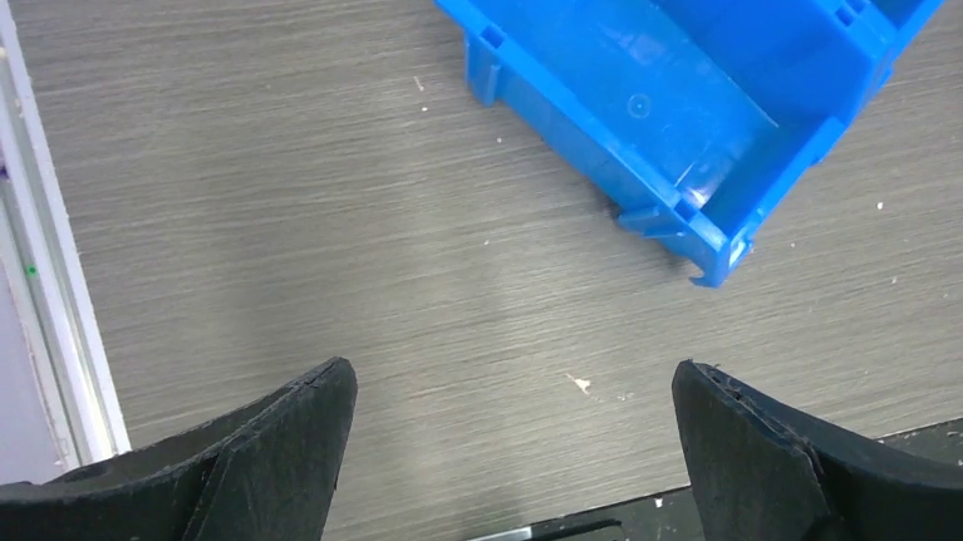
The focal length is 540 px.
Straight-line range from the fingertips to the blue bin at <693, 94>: 0.328 m.
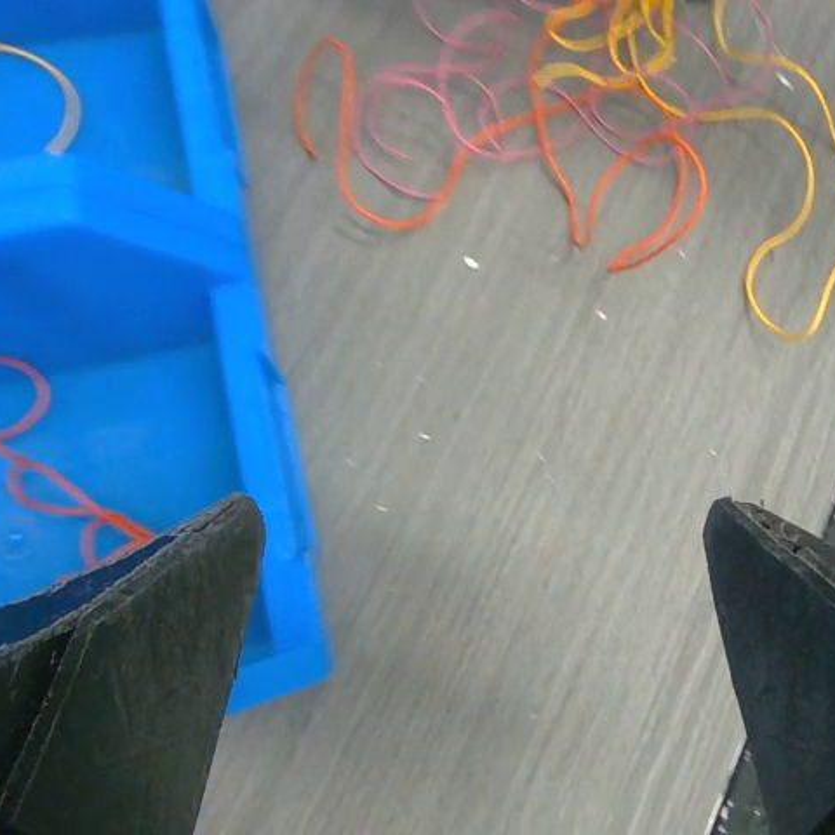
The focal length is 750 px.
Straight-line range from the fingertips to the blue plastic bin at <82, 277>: 0.170 m.
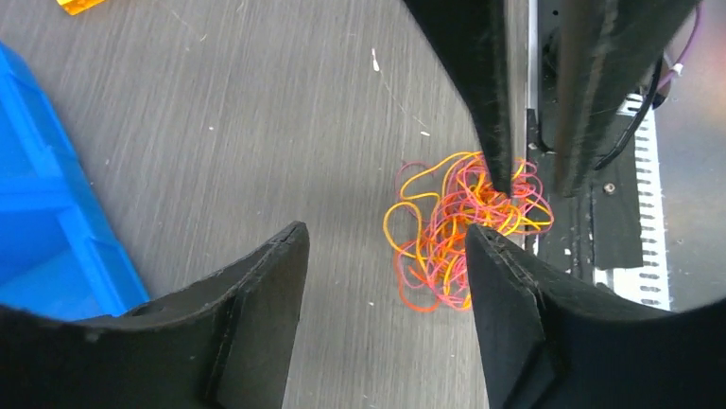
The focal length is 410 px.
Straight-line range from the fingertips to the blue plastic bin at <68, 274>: 0.321 m.
